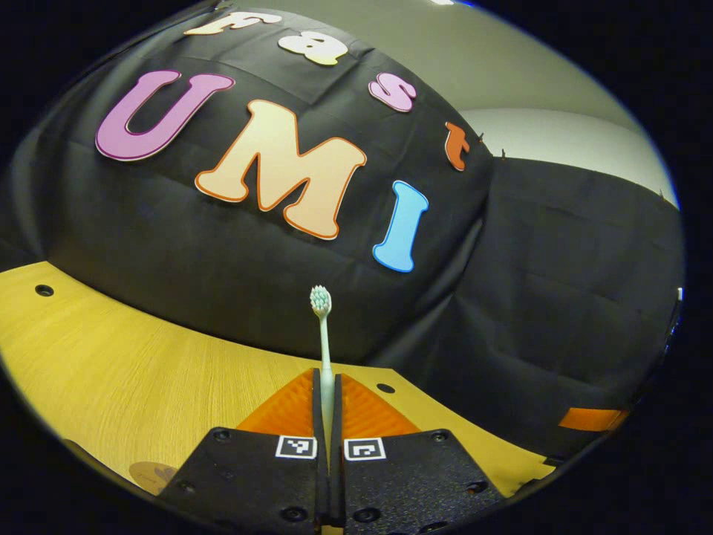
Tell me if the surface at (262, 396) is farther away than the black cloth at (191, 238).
No
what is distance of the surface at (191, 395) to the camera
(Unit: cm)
22.7 cm
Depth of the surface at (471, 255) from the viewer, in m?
0.855 m
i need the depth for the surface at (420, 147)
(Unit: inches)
25.6 in
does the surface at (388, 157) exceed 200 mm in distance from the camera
Yes
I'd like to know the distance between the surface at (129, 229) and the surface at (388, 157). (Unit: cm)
66.8 cm
